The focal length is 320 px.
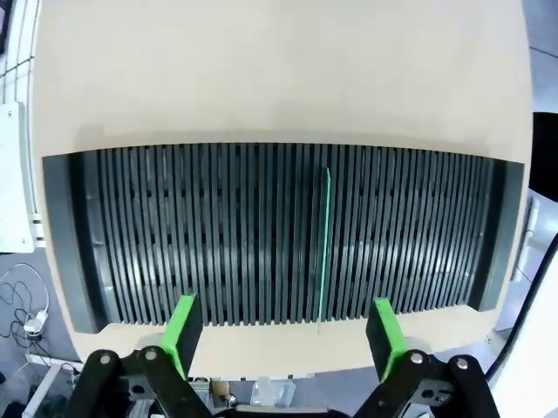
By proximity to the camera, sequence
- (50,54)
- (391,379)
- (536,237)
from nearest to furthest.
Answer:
(391,379) < (50,54) < (536,237)

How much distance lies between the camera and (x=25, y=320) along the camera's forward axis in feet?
4.06

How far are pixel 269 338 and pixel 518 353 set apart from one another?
1.600 ft

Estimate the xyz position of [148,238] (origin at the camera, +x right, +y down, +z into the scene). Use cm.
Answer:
(-11.8, 1.9, 26.7)

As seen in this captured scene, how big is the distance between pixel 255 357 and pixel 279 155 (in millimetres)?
230

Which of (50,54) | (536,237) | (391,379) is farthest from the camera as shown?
(536,237)

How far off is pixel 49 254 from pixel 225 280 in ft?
0.68

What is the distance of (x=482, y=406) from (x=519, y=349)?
554mm

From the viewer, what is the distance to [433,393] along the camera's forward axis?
0.301 feet

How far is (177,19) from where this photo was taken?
240mm

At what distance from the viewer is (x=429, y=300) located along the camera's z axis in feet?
1.04

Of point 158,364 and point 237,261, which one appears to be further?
point 237,261

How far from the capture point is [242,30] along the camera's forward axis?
0.819 ft

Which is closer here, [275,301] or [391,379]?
[391,379]

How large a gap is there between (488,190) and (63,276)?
0.45 m

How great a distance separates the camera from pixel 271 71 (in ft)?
0.86

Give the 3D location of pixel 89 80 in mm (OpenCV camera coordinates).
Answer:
(-184, -133, 244)

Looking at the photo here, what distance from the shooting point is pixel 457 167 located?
0.925ft

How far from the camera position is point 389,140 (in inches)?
11.42

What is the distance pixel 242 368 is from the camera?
340mm

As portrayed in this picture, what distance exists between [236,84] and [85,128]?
6.07 inches

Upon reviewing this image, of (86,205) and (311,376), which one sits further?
(311,376)

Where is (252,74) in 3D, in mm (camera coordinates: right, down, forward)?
(-24, -130, 262)
